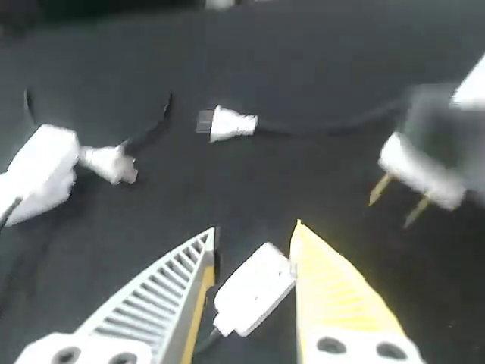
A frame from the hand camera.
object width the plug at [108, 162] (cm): 2.9
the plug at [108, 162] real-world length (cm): 4.7
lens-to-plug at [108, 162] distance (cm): 29.1
